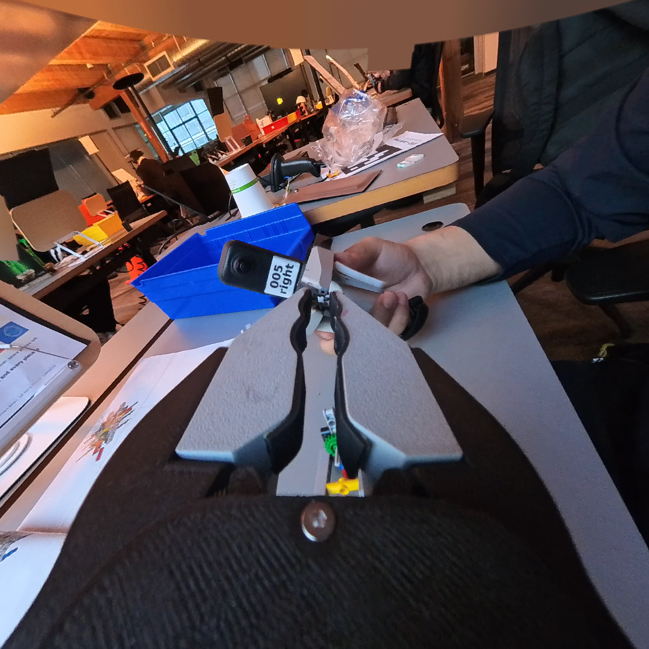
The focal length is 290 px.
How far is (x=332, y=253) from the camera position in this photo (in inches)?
7.85

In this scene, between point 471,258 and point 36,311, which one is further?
point 36,311

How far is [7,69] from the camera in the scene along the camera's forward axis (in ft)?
11.83

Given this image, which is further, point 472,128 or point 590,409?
point 472,128

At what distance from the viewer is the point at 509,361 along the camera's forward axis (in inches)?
10.06

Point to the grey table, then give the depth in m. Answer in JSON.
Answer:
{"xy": [498, 349], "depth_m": 0.269}

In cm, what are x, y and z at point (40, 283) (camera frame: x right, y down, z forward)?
(-151.5, -22.6, 152.1)

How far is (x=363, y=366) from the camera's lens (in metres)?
0.09

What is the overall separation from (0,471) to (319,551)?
57.8 centimetres

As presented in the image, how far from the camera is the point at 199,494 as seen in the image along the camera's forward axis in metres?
0.06

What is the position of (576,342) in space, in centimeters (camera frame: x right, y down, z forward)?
(88.3, 5.8, 101.9)

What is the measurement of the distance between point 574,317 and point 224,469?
1.41 meters

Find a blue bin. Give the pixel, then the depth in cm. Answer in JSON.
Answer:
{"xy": [208, 274], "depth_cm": 45.5}

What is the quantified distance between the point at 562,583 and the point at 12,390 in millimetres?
531

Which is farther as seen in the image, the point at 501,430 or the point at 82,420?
the point at 82,420

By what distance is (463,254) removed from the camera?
0.32 meters

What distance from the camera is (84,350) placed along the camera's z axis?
43.7 cm

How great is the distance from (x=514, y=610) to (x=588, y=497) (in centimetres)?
19.4

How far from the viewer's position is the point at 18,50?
11.379 feet
